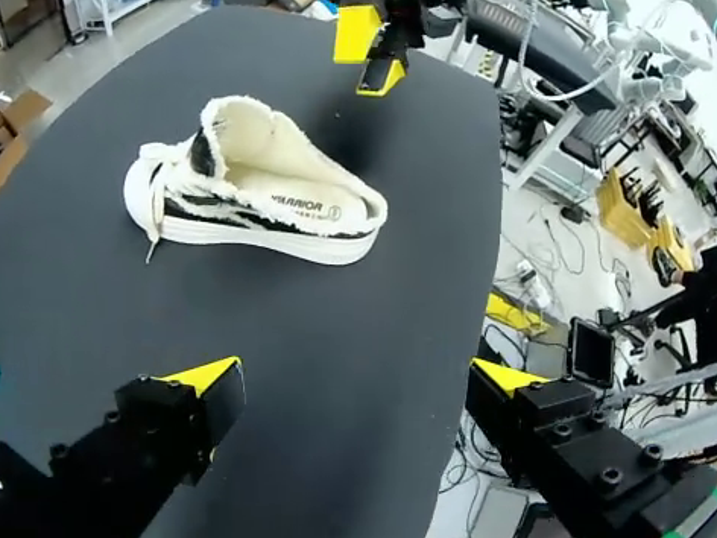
Q1. I'd like the distance from the camera to point (307, 371).
A) 15.3 cm B) 25.9 cm
A1. B

Q2. I wonder if point (568, 230) is further away from the camera than point (255, 76).
A) No B) Yes
A2. B

Q3. Is point (574, 63) further back in the scene than point (120, 129)?
A) Yes B) No
A3. A

Q4. Can you tell if point (538, 398) is closer to the camera than point (111, 344)?
A) No B) Yes
A4. B

Q5. need distance point (307, 371) to point (120, 129)
A) 18.4 cm B) 39.5 cm C) 84.5 cm D) 181.0 cm
A5. B

Q6. distance point (111, 344) and point (568, 230)
A) 414.2 cm B) 196.6 cm
A6. B

Q7. Give the 3D distance separating point (255, 76) and point (574, 63).
A) 449.6 cm B) 131.5 cm C) 243.2 cm
A7. B

